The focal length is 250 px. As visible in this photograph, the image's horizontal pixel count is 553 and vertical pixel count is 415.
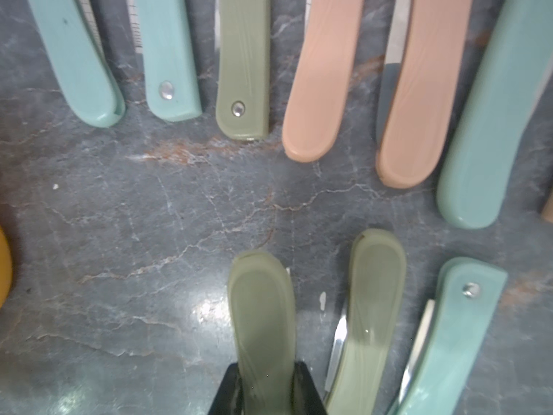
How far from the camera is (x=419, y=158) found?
0.327 feet

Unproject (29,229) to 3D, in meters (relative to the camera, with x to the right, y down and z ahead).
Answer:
(-0.132, 0.011, 0.126)

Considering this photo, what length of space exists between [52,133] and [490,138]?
0.194 m

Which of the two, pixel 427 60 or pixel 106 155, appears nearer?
pixel 427 60

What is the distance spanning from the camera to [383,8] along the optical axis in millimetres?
100

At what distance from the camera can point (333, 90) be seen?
0.318 feet

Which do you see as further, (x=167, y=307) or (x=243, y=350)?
(x=167, y=307)

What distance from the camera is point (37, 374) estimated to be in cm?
14.3

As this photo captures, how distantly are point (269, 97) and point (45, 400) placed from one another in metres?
0.212

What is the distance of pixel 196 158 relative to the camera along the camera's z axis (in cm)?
11.4

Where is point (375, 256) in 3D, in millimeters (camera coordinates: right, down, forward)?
(42, 19, 107)

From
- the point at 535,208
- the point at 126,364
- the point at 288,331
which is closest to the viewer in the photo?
the point at 288,331

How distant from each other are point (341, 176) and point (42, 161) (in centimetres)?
14.8

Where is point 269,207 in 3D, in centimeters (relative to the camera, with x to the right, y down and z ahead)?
(-0.4, 0.0, 11.5)

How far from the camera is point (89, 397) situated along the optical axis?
143 mm

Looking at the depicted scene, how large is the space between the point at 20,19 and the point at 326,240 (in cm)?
17.2

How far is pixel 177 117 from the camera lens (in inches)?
4.10

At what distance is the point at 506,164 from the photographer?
0.324ft

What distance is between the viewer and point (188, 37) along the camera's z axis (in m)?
0.102

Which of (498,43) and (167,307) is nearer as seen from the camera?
(498,43)

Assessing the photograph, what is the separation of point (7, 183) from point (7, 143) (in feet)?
0.063

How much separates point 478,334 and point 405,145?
0.083m

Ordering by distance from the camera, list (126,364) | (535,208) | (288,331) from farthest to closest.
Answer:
(126,364) → (535,208) → (288,331)
